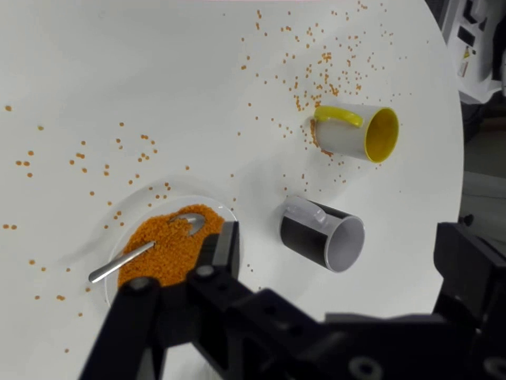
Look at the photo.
Query: Need to know how long the yellow-lined mug is before moving on. (Unit: cm) Roughly is fine. Write numbers in words.
Result: twelve centimetres
Query: Estimate the yellow-lined mug's real width, not how big it looks in the image. (Unit: cm) Roughly is fine. Write numbers in words.
Result: seven centimetres
Query: I want to know how far the spoon @ (196, 219) is from the plate @ (172, 206). (Unit: cm) Roughly is fine. Write numbers in words.
Result: four centimetres
